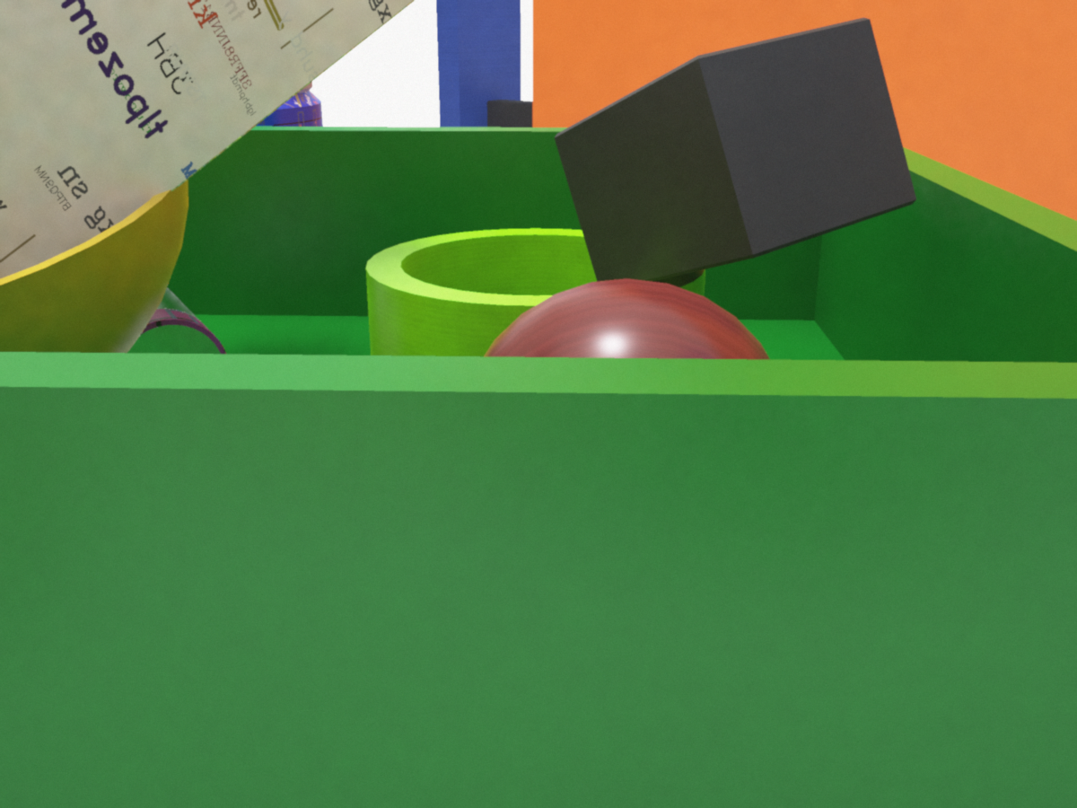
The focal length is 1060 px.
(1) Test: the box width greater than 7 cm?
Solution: nope
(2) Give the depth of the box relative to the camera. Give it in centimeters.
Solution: 22.1
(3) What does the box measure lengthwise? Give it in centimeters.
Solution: 8.1
